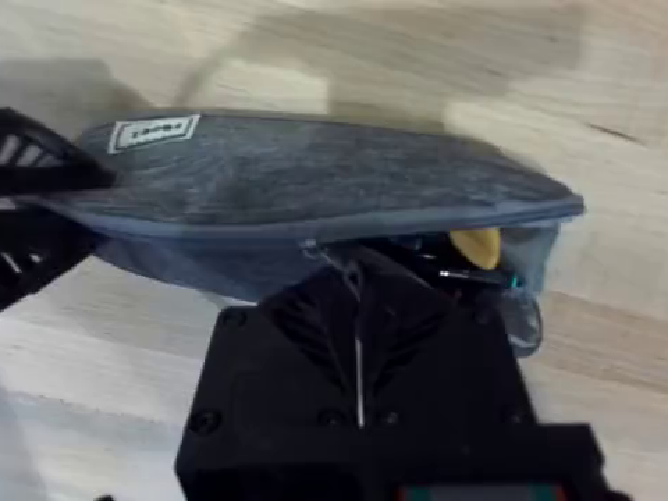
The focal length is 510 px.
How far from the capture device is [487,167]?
20.7cm

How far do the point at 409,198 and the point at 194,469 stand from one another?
12.9 cm

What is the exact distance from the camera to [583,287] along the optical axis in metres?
0.281

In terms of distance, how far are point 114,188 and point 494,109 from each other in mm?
181

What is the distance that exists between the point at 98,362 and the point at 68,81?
15.4 centimetres

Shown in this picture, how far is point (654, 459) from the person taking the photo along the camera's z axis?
314 mm

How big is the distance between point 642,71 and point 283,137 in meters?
0.183

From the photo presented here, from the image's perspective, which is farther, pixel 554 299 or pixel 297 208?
pixel 554 299

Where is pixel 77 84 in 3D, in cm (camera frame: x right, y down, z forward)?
(-12.6, -8.2, 25.4)

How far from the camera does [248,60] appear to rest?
249 mm

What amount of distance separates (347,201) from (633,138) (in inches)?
6.54

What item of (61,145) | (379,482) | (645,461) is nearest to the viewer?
(379,482)

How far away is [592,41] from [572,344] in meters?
0.166

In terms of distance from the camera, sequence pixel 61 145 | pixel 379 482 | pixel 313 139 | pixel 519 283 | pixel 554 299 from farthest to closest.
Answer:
pixel 554 299, pixel 519 283, pixel 313 139, pixel 61 145, pixel 379 482

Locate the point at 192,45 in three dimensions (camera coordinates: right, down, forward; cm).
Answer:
(-6.8, -9.9, 24.8)

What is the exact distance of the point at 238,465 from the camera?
100 mm

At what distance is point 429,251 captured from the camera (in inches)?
9.52

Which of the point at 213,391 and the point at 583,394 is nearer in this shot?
the point at 213,391

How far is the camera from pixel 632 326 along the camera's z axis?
0.944 feet

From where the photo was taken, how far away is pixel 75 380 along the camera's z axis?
0.989 ft

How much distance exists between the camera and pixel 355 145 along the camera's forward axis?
0.216m

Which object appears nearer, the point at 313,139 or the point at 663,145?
the point at 313,139

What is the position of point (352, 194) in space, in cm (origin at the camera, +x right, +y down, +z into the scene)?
(0.7, -2.2, 20.0)
